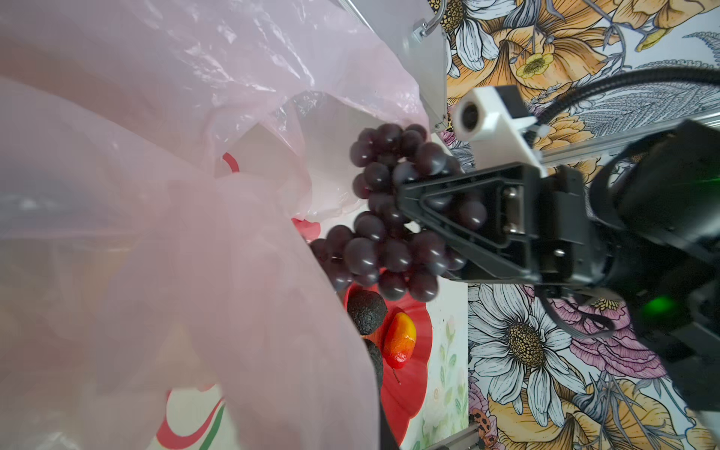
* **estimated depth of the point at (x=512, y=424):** 67 cm
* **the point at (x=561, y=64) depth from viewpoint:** 56 cm
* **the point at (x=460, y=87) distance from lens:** 65 cm
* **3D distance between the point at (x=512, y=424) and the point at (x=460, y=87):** 84 cm
